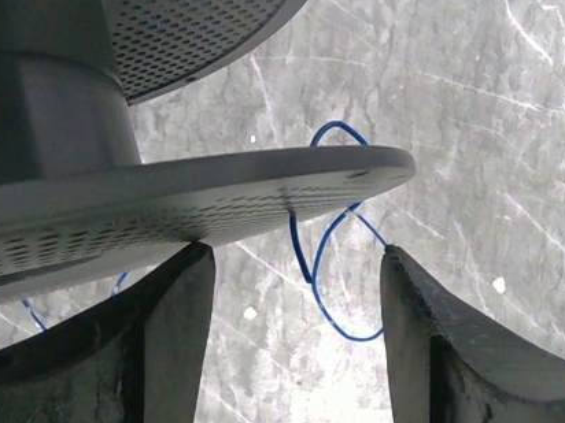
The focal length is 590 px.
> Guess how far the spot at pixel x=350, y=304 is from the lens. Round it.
35 centimeters.
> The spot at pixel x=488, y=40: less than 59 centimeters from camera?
Yes.
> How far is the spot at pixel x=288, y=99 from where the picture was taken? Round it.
34 centimeters.
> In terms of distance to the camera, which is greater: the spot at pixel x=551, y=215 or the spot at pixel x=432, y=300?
The spot at pixel x=551, y=215.
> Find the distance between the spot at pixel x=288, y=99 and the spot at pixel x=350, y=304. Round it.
13 centimeters.
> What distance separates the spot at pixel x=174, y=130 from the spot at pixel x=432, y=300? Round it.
25 centimeters.
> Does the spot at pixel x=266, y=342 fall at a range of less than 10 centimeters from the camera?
No.
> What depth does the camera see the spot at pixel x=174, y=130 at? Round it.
33 centimeters.
